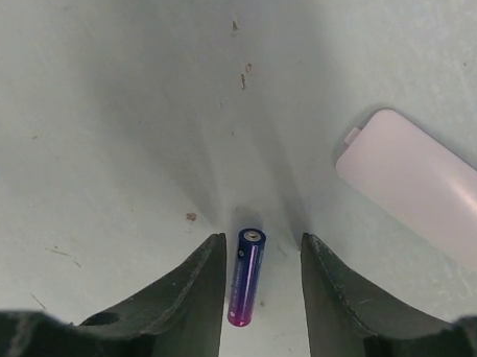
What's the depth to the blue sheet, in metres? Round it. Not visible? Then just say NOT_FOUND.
NOT_FOUND
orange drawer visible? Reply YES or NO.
NO
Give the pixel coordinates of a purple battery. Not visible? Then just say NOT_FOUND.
x=245, y=278
